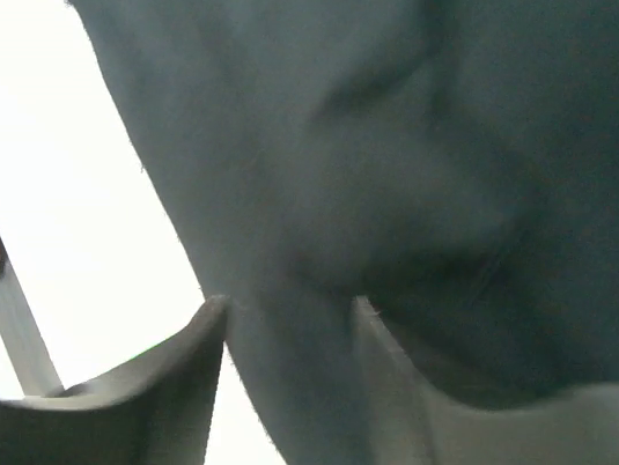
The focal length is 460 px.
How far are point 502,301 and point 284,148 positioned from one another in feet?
0.28

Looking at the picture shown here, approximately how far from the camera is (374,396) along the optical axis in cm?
11.2

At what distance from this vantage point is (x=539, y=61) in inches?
4.50

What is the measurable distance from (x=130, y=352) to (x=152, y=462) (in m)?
0.24

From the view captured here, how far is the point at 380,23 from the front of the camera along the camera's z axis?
134 millimetres

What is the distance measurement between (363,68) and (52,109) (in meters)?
0.25

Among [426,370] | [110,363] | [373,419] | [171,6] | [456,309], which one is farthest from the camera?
[110,363]

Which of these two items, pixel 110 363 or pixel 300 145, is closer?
pixel 300 145

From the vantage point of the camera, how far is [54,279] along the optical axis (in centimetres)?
34.8

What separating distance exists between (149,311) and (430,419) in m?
0.23

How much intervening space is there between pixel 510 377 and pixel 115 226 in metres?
0.23

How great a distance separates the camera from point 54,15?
27.7cm

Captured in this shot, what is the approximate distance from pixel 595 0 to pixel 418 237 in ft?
0.23

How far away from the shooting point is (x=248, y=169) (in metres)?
0.17

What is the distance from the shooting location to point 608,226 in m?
0.11

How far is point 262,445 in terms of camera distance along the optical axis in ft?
0.71

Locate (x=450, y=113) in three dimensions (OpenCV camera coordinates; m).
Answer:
(0.039, -0.033, 0.129)

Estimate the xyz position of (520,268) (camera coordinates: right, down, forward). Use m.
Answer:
(0.057, 0.010, 0.125)

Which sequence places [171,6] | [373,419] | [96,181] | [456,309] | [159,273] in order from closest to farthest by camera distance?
[373,419], [456,309], [171,6], [159,273], [96,181]

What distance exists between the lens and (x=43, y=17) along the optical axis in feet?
0.94

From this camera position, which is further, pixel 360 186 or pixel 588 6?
pixel 360 186

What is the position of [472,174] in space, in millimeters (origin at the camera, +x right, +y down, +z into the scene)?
(45, -16, 127)

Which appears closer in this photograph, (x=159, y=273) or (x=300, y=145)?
(x=300, y=145)
